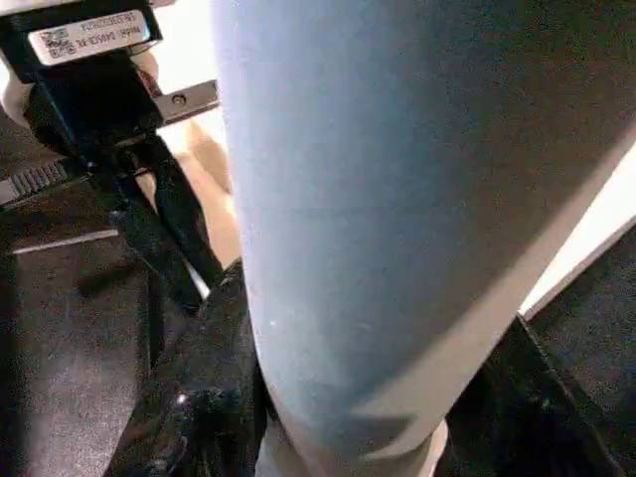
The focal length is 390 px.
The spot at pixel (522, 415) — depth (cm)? Close to 6.4 cm.
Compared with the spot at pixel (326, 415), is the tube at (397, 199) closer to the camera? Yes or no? yes
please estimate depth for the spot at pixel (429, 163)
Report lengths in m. Roughly 0.042 m from the viewpoint.
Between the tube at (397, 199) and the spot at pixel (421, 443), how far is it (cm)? Approximately 6.1 cm.
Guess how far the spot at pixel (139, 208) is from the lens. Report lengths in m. Looks like 0.195 m.
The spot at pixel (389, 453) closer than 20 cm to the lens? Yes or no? yes
